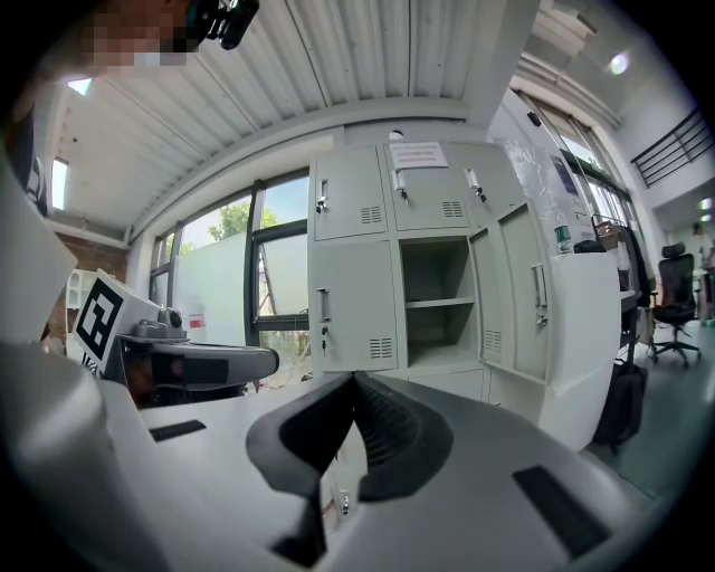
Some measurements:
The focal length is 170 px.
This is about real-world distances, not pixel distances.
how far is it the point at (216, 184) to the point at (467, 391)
It comes to 262.4 cm.
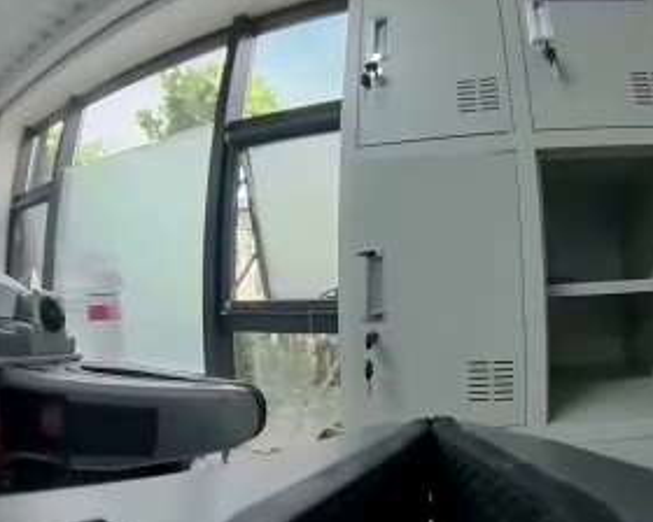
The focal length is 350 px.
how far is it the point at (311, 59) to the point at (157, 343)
It comes to 158.1 cm.
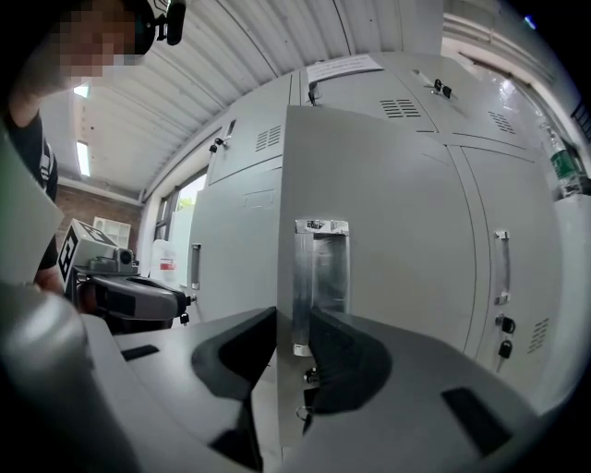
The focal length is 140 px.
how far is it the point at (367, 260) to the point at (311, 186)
It comes to 14.2 cm.
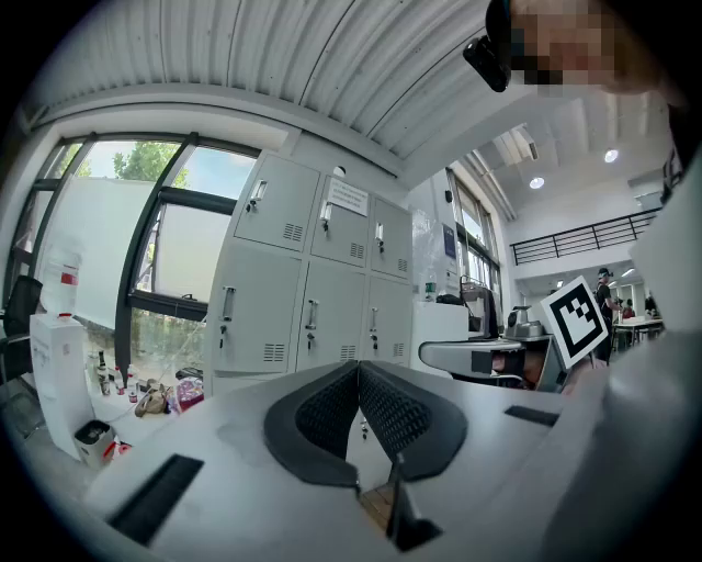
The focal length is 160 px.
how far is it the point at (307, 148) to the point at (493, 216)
It comes to 618.0 cm.
